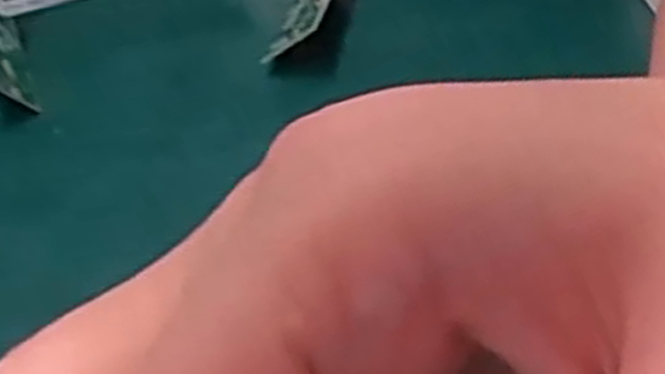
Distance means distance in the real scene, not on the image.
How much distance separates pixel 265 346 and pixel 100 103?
245mm

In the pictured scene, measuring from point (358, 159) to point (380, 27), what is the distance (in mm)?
273

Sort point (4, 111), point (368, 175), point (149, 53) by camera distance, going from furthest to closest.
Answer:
point (149, 53) > point (4, 111) > point (368, 175)

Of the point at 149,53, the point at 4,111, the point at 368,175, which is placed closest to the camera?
the point at 368,175

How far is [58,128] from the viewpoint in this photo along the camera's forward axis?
30.6 centimetres

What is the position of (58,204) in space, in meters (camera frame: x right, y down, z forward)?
(-0.070, 0.005, 0.276)

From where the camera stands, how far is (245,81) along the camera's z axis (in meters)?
0.327

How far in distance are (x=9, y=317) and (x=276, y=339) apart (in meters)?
0.168

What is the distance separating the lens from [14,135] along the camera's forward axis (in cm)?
30.5

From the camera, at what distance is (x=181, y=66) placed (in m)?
0.341

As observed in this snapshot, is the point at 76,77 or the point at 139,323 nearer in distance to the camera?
the point at 139,323

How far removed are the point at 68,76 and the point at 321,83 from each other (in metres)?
0.078

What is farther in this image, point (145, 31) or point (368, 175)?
point (145, 31)

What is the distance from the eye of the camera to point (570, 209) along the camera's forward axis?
0.088 meters

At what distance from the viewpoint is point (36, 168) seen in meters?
0.289

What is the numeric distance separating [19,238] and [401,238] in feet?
0.647

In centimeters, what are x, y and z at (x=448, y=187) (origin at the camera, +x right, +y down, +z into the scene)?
(1.0, 0.0, 8.8)

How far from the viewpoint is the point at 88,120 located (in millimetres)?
309

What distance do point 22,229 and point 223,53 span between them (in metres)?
0.102

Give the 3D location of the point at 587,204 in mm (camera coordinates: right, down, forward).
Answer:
(23, 2, 88)

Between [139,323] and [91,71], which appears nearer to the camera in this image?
[139,323]

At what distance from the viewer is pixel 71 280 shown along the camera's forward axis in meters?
0.252

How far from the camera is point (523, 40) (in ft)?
1.177
